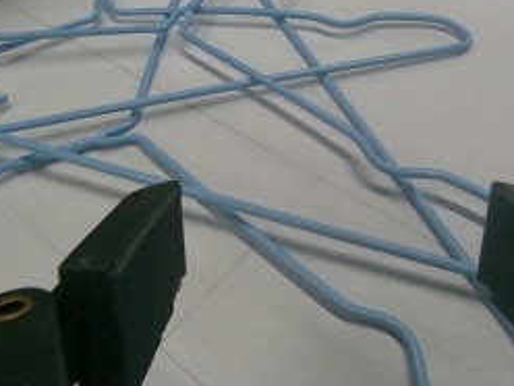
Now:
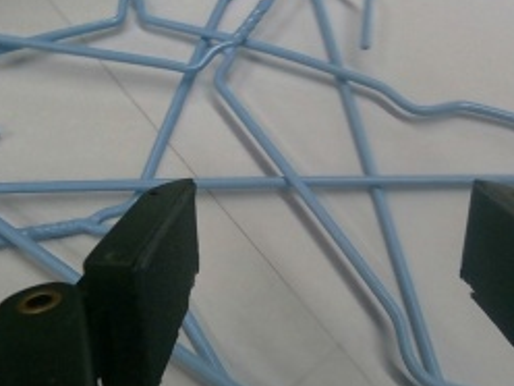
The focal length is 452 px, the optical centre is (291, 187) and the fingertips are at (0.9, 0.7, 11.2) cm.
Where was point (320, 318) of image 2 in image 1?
[299, 163]
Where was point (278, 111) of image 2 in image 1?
[235, 46]
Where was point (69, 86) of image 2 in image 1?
[62, 64]
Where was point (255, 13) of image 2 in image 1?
out of view
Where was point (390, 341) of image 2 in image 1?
[360, 166]
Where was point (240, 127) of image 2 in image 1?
[205, 62]
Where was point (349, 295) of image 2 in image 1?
[318, 145]
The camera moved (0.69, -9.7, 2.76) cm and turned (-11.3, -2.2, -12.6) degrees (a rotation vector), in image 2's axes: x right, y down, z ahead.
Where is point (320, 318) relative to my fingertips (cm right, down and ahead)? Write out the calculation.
In image 1: (299, 163)
Lens distortion: small
With the camera's turn undone = (299, 163) rotated by (11.3, 2.2, 12.6) degrees = (332, 76)
Disparity in y = 76 - 318 = -242 px
Pixels from centre = 76 - 187 = -111 px
Depth = (focal length * move down - pixels from centre * move ahead) / disparity = (452 * (-9.7) - (-111) * 2.76) / (-242) = (-4384.4 - (-306.36)) / (-242) = -4078.04 / (-242) = 16.9 cm
Right of the camera = (x - centre x) * depth / focal length = (320 - 291) * 16.9 / 452 = 1.1 cm
Down from the camera = (y - centre y) * depth / focal length = (318 - 187) * 16.9 / 452 = 4.9 cm
From the fingertips = (right, down, depth) - fingertips = (1.1, 4.9, 16.9) - (0.9, 0.7, 11.2) = (0.2, 4.2, 5.7) cm
Would the fingertips close on that exact spot? no
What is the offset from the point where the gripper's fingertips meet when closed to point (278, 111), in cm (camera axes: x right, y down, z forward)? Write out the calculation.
In image 1: (235, 46)
Lens distortion: small
With the camera's turn undone = (235, 46) rotated by (11.3, 2.2, 12.6) degrees = (293, -66)
Disparity in y = -66 - 111 = -177 px
Pixels from centre = -66 - 187 = -253 px
Depth = (focal length * move down - pixels from centre * move ahead) / disparity = (452 * (-9.7) - (-253) * 2.76) / (-177) = (-4384.4 - (-698.28)) / (-177) = -3686.12 / (-177) = 20.8 cm
Right of the camera = (x - centre x) * depth / focal length = (278 - 291) * 20.8 / 452 = -0.6 cm
Down from the camera = (y - centre y) * depth / focal length = (111 - 187) * 20.8 / 452 = -3.5 cm
From the fingertips = (right, down, depth) - fingertips = (-0.6, -3.5, 20.8) - (0.9, 0.7, 11.2) = (-1.5, -4.2, 9.6) cm
Would the fingertips close on that exact spot? no
